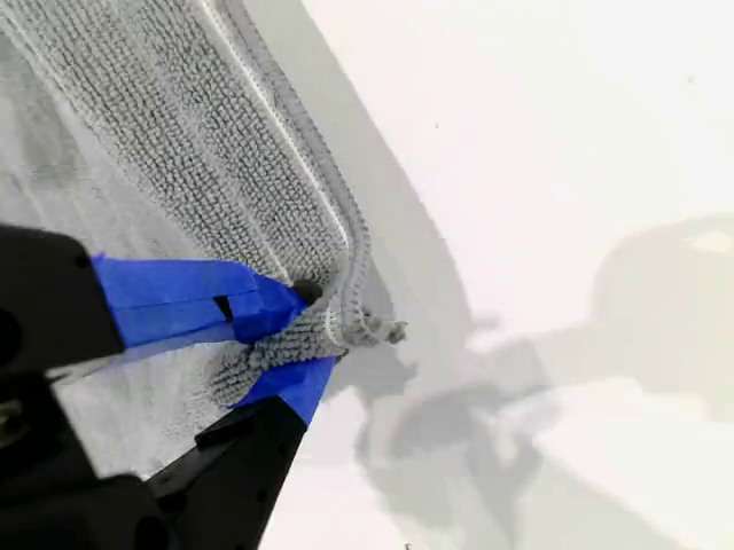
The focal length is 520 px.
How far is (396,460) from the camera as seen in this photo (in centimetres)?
18.2

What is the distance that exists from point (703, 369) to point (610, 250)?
4.6 centimetres

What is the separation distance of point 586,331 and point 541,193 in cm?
4.6

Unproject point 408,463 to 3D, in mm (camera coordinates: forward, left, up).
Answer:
(181, -13, -66)

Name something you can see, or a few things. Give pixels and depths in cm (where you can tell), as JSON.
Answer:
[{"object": "table", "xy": [551, 138], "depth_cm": 15.3}, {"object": "towel", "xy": [150, 127]}]

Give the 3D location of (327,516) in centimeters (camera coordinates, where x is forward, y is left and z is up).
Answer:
(19.1, 1.6, -8.9)

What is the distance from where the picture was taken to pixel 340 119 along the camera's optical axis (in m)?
0.162

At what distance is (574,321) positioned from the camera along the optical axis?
0.162 metres

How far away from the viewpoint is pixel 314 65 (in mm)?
161

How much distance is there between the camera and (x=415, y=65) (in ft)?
0.511

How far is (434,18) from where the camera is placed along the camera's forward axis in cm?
15.3

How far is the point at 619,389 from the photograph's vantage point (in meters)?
0.164

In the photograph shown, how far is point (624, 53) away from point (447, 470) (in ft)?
0.462

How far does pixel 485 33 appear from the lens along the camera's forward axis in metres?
0.151

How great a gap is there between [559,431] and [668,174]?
86 mm
